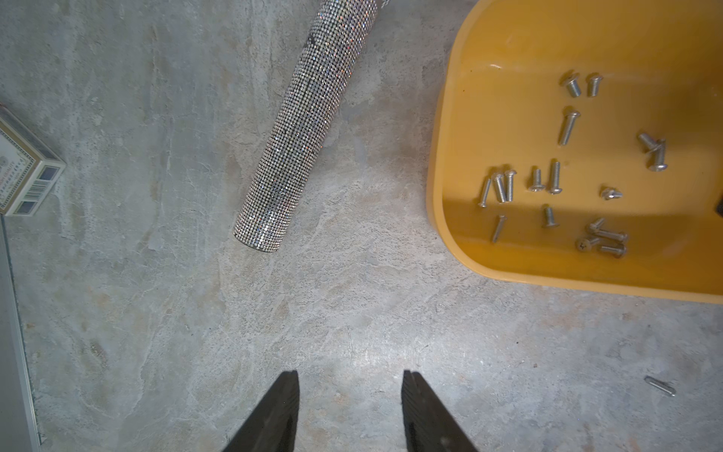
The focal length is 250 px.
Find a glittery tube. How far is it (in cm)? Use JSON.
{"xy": [309, 118], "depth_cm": 17.8}
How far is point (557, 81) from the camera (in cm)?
19.7
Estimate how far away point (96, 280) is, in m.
0.234
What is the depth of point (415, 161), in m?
0.213
